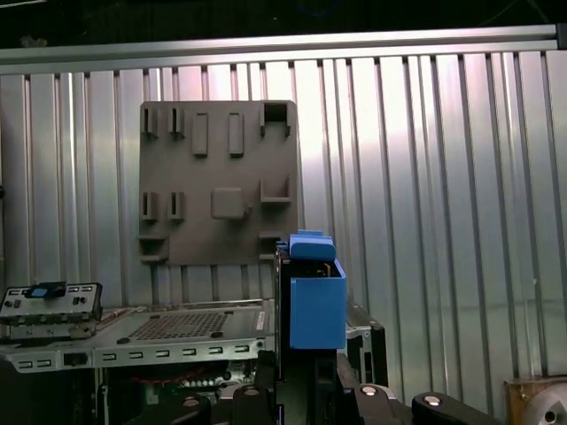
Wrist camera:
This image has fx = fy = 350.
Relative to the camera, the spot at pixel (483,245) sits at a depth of 18.7 in.
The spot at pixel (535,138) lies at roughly 19.0 in from the camera.
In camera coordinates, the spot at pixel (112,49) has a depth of 18.5 in.
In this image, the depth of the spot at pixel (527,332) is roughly 18.6 in.
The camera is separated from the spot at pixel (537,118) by 19.1 in.
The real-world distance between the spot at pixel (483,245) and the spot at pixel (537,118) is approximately 7.7 in.
